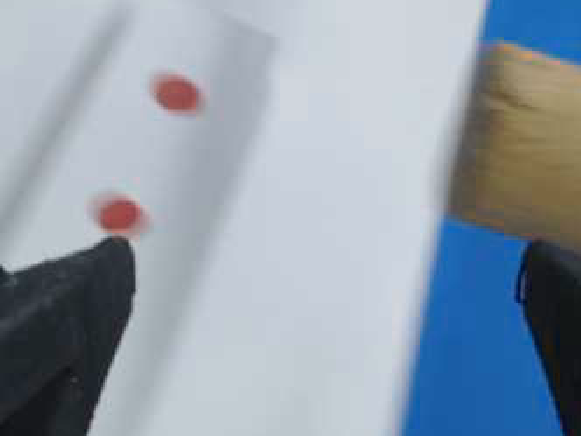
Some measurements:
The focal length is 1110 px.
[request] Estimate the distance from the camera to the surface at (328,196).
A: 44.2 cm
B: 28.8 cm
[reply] A
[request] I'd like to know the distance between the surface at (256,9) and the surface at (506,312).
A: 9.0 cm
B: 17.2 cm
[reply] B
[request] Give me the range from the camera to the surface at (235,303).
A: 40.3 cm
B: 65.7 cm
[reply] A
